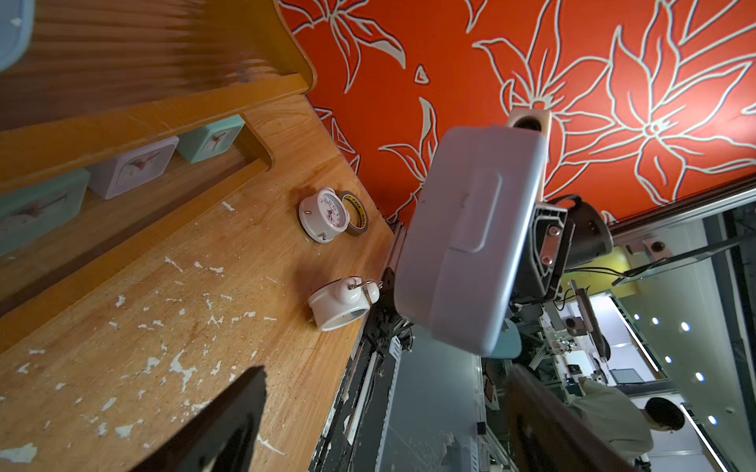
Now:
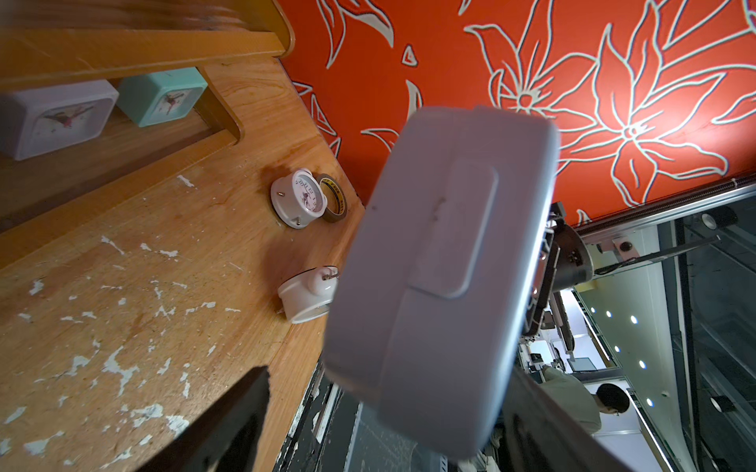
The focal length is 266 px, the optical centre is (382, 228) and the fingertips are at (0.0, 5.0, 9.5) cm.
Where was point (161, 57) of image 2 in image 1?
[214, 110]
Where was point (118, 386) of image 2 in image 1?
[181, 384]
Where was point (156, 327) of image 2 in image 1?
[208, 333]
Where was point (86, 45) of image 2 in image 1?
[166, 111]
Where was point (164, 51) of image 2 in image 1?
[217, 105]
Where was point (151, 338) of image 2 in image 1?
[205, 343]
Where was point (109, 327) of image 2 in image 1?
[173, 333]
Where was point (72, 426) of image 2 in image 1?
[149, 415]
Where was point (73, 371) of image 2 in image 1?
[148, 370]
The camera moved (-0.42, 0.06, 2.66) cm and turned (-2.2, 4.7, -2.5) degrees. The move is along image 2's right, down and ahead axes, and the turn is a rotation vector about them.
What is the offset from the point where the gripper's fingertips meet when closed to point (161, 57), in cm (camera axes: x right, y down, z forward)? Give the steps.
In image 1: (214, 110)
Lens distortion: small
Corrected for the turn = (214, 110) rotated by (2.2, -4.7, 2.5) degrees = (184, 82)
Parallax in y = 82 - 57 = 25 px
Pixels from centre = 82 - 228 = -146 px
Depth = (focal length * move down - pixels from centre * move ahead) / parallax = (266 * 0.06 - (-146) * 2.66) / 25 = (15.96 - (-388.36)) / 25 = 404.32 / 25 = 16.2 cm
Right of the camera: about -13.5 cm
Down from the camera: about -9.8 cm
From the fingertips = (right, down, depth) - fingertips = (-13.5, -9.8, 16.2) - (0.0, 5.0, 9.5) = (-13.5, -14.8, 6.7) cm
Between the fingers? no
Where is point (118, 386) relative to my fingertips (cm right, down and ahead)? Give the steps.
In image 1: (181, 384)
Lens distortion: small
Corrected for the turn = (181, 384) rotated by (2.2, -4.7, 2.5) degrees = (142, 371)
Parallax in x = 142 - 118 = 24 px
Pixels from centre = 142 - 382 = -240 px
Depth = (focal length * move right - pixels from centre * move ahead) / parallax = (266 * (-0.42) - (-240) * 2.66) / 24 = (-111.72 - (-638.4)) / 24 = 526.68 / 24 = 21.9 cm
Right of the camera: about -21.8 cm
Down from the camera: about 12.3 cm
From the fingertips = (right, down, depth) - fingertips = (-21.8, 12.3, 21.9) - (0.0, 5.0, 9.5) = (-21.8, 7.3, 12.4) cm
Between the fingers? no
